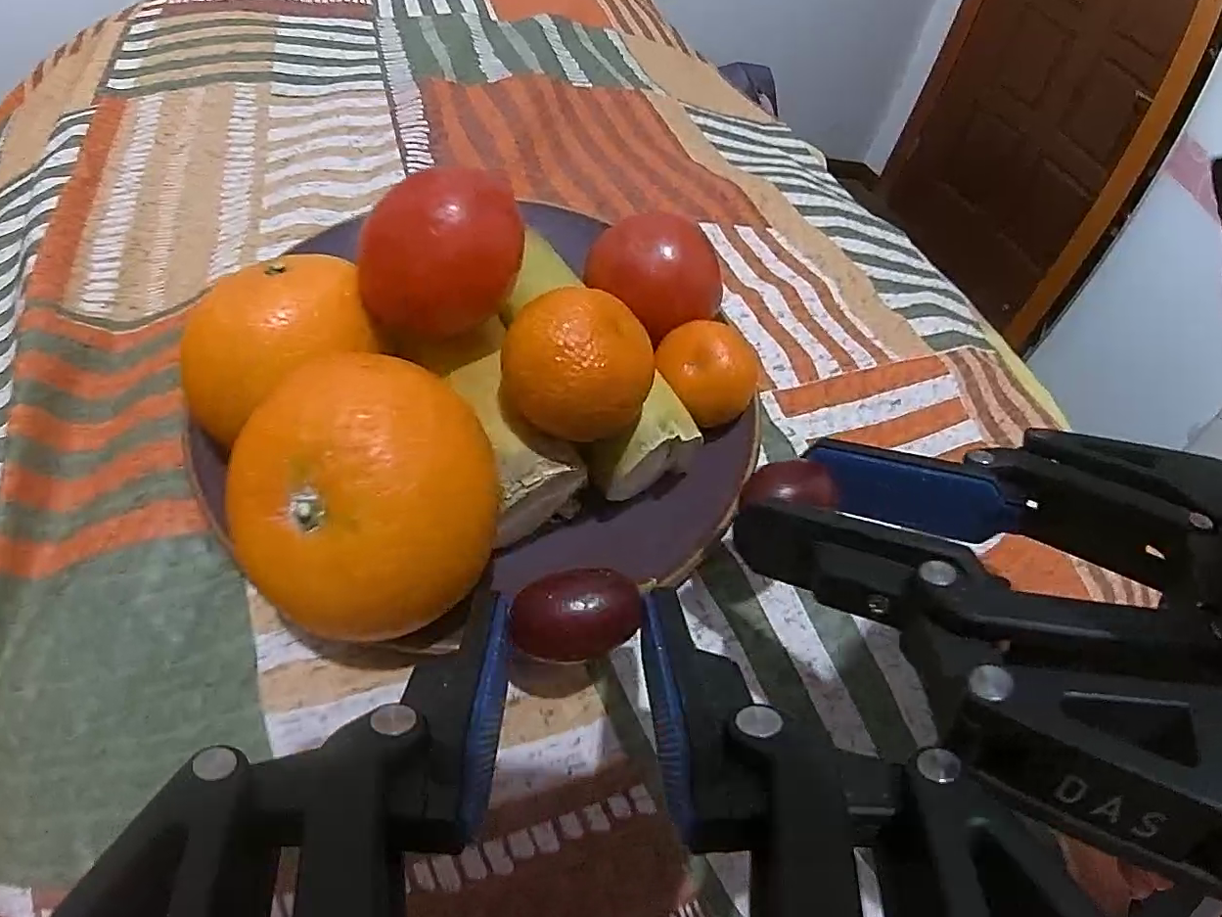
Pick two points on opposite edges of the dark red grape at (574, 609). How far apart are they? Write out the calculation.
True span ≈ 1.9 cm
Endpoints: (569, 570), (581, 660)
Apparent span = √((581 − 569)² + (660 − 570)²) = 91 px
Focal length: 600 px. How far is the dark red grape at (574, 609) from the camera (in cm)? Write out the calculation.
Distance = focal length × true span / apparent span = 600 × 1.9 / 91 = 12.5 cm
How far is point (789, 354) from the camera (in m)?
0.235
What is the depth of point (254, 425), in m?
0.114
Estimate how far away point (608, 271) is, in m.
0.194
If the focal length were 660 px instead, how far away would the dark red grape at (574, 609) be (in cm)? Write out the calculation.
Distance = focal length × true span / apparent span = 660 × 1.9 / 91 = 13.8 cm
